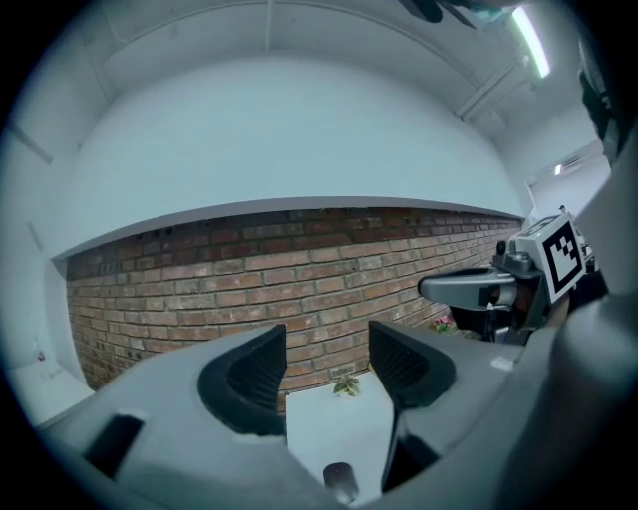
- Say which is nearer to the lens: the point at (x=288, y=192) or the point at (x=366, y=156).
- The point at (x=288, y=192).
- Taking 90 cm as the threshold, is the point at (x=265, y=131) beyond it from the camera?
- No.
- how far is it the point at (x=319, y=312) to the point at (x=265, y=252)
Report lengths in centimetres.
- About 29.7 cm.
